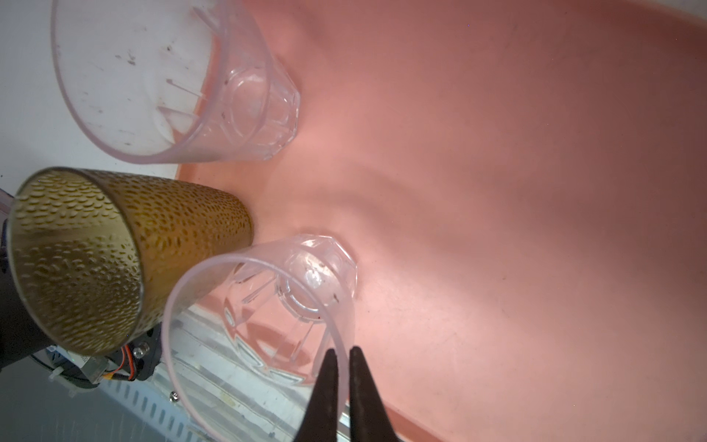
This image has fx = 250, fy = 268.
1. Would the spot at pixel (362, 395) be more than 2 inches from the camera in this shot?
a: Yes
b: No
a
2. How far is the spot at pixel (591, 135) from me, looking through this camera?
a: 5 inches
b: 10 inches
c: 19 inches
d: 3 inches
a
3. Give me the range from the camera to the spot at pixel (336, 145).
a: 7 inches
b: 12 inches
a
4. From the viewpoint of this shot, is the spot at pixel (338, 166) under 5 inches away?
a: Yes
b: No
b
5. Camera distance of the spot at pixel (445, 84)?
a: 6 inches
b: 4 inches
a
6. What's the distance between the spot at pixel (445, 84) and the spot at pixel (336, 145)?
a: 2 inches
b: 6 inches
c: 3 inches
c
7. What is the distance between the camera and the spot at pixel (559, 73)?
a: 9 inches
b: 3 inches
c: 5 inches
c
